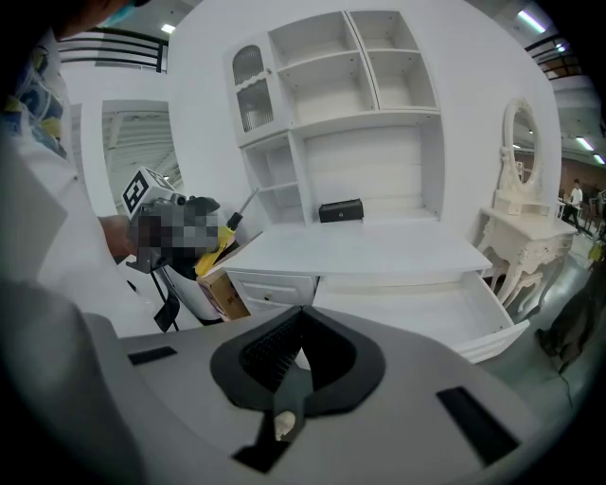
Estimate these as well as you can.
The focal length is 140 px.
Point to any drawer. Answer: (x=426, y=308)
